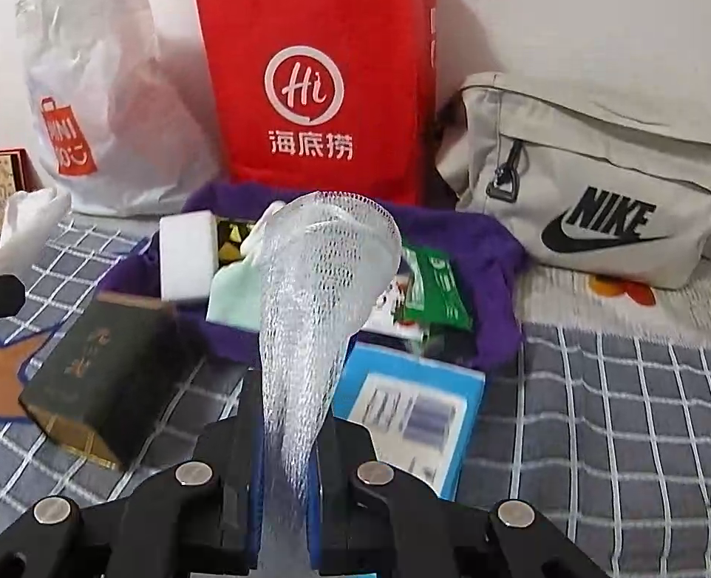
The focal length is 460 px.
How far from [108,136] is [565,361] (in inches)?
19.42

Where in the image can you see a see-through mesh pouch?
(318, 298)

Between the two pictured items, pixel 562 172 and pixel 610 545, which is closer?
pixel 610 545

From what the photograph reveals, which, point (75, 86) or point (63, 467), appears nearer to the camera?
point (63, 467)

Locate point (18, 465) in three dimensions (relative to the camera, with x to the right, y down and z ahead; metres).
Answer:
(-0.252, 0.142, 0.260)

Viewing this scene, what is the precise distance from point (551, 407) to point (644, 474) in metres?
0.095

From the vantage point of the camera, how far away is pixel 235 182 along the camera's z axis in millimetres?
528

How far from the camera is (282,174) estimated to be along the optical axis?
497 mm

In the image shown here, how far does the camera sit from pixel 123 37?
1.208ft

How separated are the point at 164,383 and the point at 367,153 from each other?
0.294 meters

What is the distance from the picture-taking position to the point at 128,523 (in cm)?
5.8

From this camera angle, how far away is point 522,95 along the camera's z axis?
385 millimetres

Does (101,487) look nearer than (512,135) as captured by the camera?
Yes

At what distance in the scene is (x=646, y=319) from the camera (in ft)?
1.275

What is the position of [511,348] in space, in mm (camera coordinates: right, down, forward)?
(117, 44, 324)

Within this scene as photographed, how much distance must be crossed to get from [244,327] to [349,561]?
0.998ft

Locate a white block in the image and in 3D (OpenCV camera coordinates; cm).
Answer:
(186, 253), at (-14.8, -3.1, 37.9)

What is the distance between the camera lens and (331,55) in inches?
15.44

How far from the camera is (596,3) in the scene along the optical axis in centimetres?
38.9
